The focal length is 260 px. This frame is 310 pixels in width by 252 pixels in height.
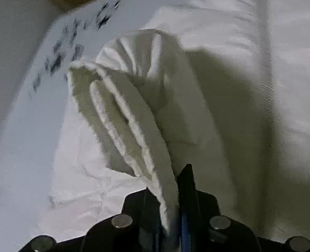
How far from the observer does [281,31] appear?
10.57 inches

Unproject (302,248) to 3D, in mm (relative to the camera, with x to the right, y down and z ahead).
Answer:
(44, 39, 64)

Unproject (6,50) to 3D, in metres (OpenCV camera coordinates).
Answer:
(-0.459, -0.221, 0.676)

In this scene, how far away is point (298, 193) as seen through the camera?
0.640 feet

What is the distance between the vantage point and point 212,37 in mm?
315

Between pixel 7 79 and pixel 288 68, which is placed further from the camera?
pixel 7 79

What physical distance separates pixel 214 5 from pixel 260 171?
23.5cm

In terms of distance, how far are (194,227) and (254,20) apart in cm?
29.9

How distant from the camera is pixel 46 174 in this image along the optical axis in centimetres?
43.4

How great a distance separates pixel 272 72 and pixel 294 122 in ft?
0.217

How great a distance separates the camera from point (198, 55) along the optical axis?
313mm

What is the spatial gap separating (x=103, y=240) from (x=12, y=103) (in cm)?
72.3

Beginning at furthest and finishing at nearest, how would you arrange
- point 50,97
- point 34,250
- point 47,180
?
point 50,97 → point 47,180 → point 34,250

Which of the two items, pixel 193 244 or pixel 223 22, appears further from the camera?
pixel 223 22

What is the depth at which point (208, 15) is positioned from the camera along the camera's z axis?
0.329 m

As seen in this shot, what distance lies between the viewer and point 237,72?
28.3 cm

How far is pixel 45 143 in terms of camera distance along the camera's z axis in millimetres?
474

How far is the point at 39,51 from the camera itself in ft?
2.375

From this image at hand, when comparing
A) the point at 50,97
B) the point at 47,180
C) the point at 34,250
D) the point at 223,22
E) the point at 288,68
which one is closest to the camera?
the point at 34,250

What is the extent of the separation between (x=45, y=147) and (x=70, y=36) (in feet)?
1.065

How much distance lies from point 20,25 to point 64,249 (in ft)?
2.740

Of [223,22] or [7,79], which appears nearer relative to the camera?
[223,22]

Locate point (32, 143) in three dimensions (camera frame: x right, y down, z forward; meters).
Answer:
(-0.259, 0.039, 0.505)
